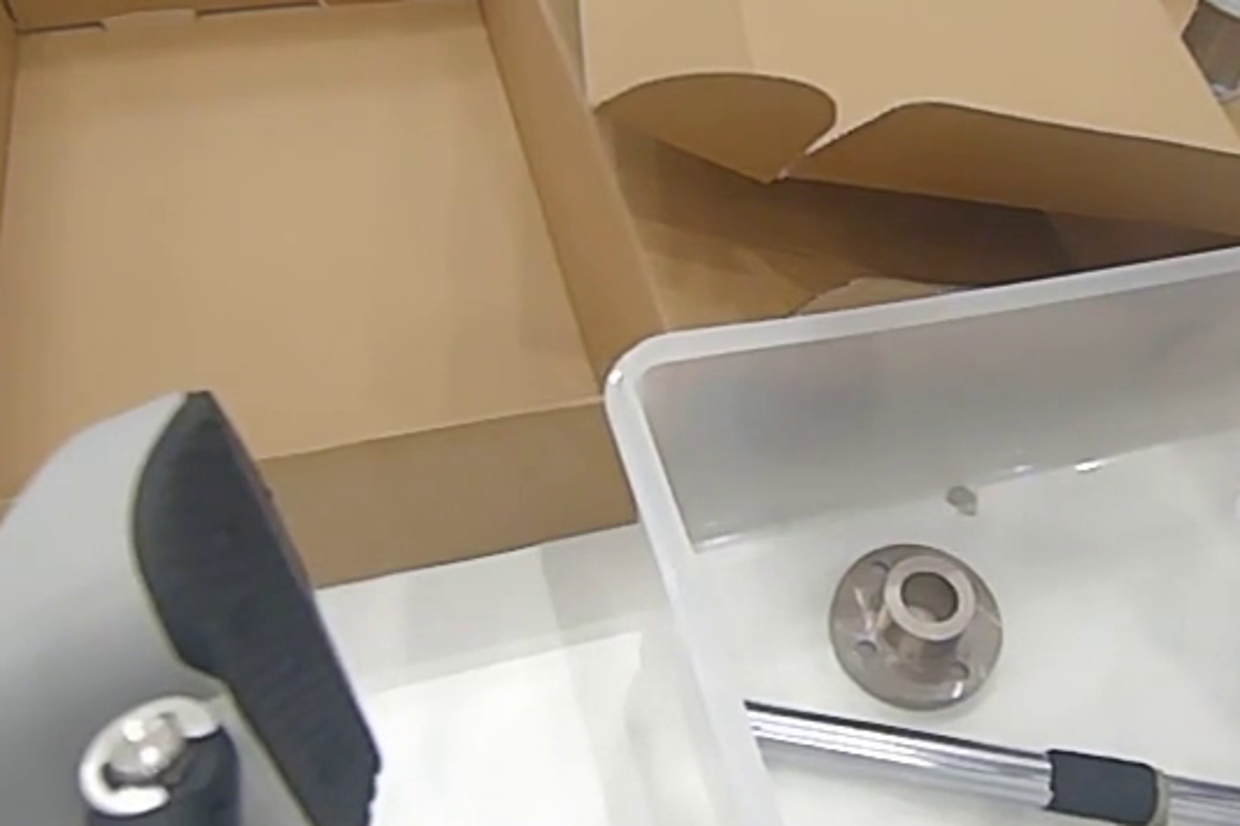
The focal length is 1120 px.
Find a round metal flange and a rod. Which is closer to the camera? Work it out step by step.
Round metal flange: at (913, 610), depth ≈ 37.4 cm
Rod: at (975, 773), depth ≈ 33.5 cm
Comparison: 33.5 < 37.4
Answer: rod
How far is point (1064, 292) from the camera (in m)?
0.344
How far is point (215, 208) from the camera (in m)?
0.449
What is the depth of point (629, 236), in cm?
37.1
